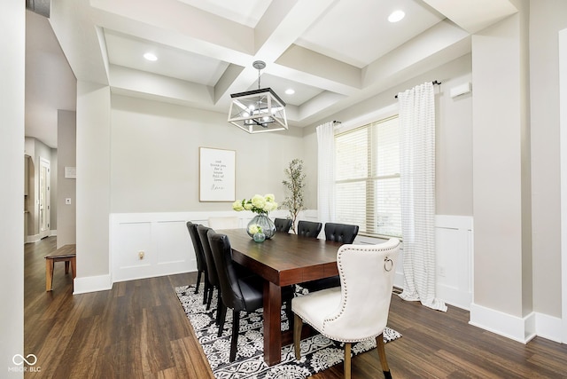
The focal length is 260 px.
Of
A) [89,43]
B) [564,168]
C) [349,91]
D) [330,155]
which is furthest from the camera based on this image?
[330,155]

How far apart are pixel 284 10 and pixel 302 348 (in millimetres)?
2840

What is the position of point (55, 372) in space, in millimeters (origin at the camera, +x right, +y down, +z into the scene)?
(-1555, 1244, 1807)

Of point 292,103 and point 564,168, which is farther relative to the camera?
point 292,103

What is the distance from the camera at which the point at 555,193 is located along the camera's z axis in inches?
88.7

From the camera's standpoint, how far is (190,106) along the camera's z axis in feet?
14.5

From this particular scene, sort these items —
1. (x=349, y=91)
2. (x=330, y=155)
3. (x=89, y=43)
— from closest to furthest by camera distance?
(x=89, y=43) → (x=349, y=91) → (x=330, y=155)

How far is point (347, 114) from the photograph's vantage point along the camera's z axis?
4520mm

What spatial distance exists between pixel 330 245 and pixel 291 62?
2.20 m

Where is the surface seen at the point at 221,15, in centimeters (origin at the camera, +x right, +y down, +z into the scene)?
(-63, -178, 272)

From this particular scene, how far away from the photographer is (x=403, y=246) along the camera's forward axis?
332 centimetres

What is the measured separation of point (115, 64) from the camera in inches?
145

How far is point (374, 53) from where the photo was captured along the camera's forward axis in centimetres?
341

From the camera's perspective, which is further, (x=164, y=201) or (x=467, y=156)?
(x=164, y=201)

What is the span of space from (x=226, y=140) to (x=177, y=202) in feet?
4.53

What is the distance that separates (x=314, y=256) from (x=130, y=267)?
10.5 ft

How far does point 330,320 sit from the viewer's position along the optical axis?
1595 mm

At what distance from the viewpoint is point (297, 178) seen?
540cm

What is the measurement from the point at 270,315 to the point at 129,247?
3032 mm

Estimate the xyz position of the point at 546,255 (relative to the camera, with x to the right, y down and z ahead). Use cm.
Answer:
(228, 57, 230)

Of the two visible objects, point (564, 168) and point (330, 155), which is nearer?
point (564, 168)

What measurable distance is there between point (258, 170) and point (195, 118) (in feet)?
4.77

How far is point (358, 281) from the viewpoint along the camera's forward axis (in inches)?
59.2
